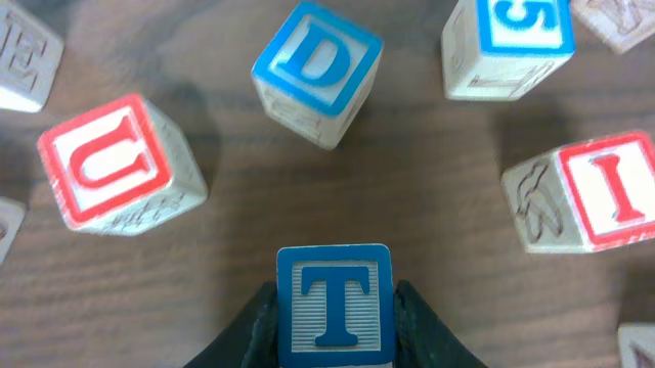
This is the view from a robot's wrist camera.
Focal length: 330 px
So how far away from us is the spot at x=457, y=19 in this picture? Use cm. ~11.2 cm.
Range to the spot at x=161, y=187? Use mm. ~89 mm.
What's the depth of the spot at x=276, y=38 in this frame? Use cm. ~9.7 cm.
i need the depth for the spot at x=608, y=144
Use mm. ~92 mm.
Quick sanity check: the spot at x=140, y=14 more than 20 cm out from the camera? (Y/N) N.
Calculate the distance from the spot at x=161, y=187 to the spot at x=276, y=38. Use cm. ~5.4 cm.
